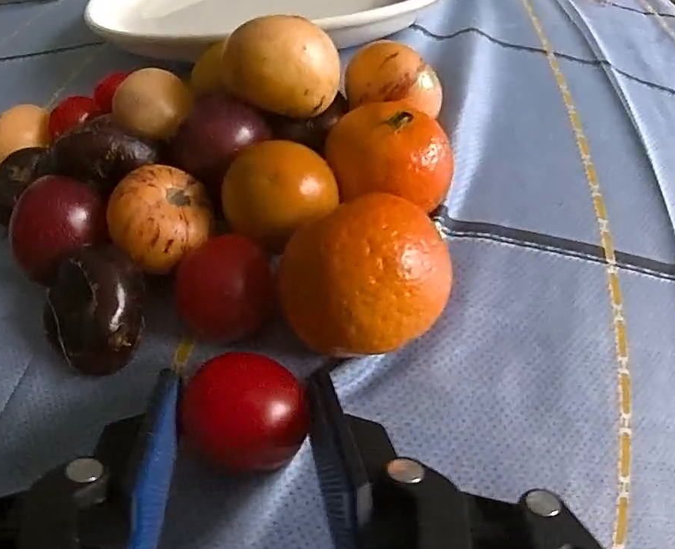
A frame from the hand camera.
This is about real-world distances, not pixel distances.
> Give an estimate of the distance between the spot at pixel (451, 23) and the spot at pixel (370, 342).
9.8 inches
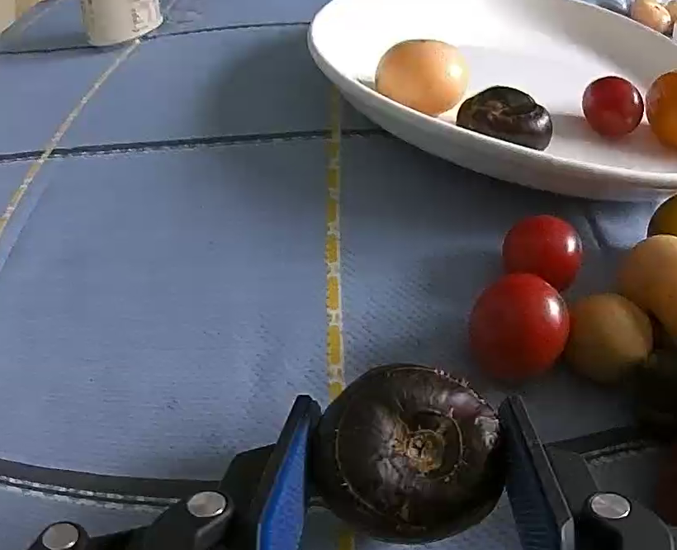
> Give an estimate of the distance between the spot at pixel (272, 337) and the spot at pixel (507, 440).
3.2 inches
